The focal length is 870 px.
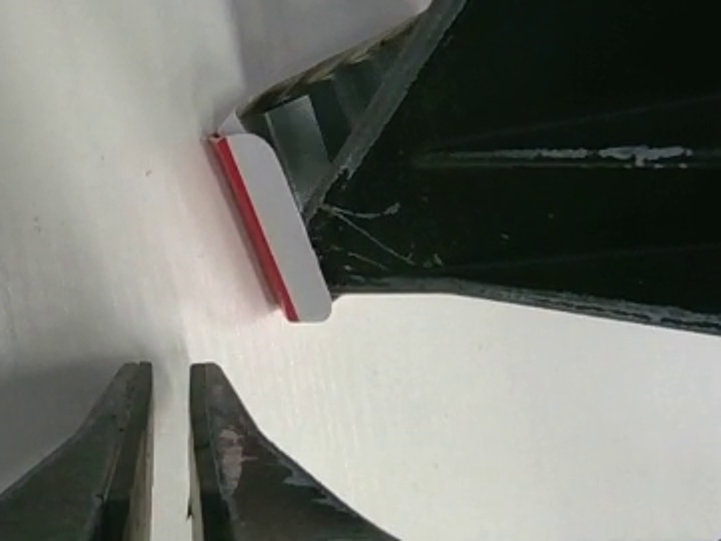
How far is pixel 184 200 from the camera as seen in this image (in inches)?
6.14

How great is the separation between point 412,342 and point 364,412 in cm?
2.1

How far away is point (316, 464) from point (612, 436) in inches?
4.52

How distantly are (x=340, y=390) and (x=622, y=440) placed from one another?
0.116 meters

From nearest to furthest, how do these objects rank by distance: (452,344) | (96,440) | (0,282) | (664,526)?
(96,440) < (0,282) < (452,344) < (664,526)

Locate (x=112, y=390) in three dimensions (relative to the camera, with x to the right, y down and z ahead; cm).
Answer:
(-3.6, 1.8, 12.3)

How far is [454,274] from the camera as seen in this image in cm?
14.5

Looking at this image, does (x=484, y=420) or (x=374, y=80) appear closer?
(x=374, y=80)

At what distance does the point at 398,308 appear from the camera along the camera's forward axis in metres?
0.198

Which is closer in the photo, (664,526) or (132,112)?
(132,112)

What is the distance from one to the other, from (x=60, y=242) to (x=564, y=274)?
0.258 ft

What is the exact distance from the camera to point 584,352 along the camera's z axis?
0.253m

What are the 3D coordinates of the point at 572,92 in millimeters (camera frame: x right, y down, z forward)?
(26, -23, 120)

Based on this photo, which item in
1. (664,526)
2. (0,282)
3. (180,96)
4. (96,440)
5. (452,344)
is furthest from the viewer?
(664,526)

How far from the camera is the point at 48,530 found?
7.5cm

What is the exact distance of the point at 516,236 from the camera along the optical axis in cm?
13.6

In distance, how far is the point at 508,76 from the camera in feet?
0.404

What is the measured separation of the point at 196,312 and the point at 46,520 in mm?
83

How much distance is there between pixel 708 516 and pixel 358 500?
0.540 feet

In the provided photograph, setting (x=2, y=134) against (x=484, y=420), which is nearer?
(x=2, y=134)

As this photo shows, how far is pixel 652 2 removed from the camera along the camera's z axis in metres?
0.108

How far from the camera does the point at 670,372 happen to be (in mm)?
288

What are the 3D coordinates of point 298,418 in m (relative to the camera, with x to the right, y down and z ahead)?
(-0.013, 0.030, 0.176)
